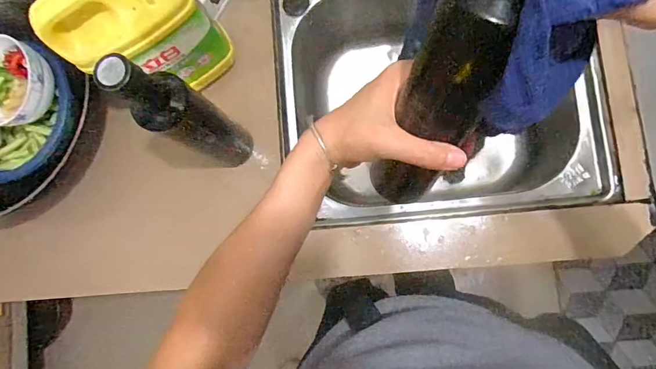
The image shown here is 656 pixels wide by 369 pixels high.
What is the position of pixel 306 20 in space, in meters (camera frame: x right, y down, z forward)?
(-0.032, -0.249, 0.637)

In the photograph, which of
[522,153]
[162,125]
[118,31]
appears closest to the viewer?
[162,125]

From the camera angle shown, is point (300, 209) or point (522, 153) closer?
point (300, 209)

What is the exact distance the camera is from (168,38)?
0.466m

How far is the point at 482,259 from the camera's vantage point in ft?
1.775

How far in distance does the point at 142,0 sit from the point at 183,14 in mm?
44

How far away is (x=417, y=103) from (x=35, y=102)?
1.600 feet

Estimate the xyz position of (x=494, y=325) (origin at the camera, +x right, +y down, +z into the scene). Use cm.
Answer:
(14.2, 12.0, 35.8)

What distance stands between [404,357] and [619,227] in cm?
38.0

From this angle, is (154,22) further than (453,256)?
No

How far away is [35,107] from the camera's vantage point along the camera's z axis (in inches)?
20.61

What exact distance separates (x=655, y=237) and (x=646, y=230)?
0.011 m

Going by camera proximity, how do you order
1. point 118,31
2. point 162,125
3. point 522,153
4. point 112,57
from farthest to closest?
point 522,153, point 118,31, point 162,125, point 112,57

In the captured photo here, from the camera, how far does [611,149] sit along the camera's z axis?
0.547 metres

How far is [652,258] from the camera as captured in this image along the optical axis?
1.692 ft

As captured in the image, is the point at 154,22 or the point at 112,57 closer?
the point at 112,57

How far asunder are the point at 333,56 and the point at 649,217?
1.612ft

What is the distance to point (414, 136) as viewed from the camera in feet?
0.968

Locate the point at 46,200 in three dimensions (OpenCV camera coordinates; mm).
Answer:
(-371, 21, 552)

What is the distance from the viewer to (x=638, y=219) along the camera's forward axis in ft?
1.730

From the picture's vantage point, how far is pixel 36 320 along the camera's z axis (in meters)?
1.176

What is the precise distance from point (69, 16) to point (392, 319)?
42.0 centimetres

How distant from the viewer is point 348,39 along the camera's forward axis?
67.4 cm
